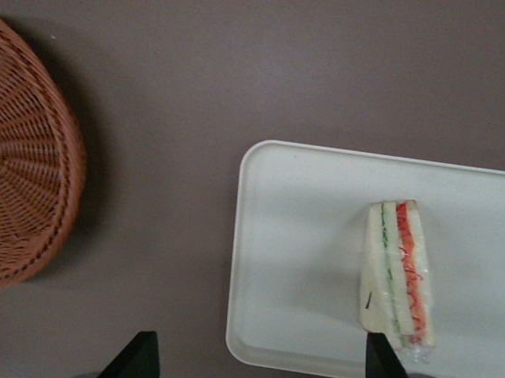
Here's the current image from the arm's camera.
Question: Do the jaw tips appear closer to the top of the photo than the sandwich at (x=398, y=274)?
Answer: Nope.

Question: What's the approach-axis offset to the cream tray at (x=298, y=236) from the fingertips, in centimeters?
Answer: Around 23.0 cm to go.

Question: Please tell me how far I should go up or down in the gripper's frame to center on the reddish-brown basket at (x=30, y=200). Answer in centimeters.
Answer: Move 3.9 cm up.

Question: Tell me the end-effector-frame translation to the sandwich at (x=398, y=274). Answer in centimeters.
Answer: You'd move 11.1 cm to the right, 2.1 cm down and 15.7 cm forward.

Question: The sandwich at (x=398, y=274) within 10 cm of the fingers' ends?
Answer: nope

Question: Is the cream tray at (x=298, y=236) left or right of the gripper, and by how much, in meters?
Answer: Just about 0.021 m to the right.

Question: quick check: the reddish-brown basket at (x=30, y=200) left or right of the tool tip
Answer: From what I can see, left.

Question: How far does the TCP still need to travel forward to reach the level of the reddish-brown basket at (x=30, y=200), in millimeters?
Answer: 236 mm more.

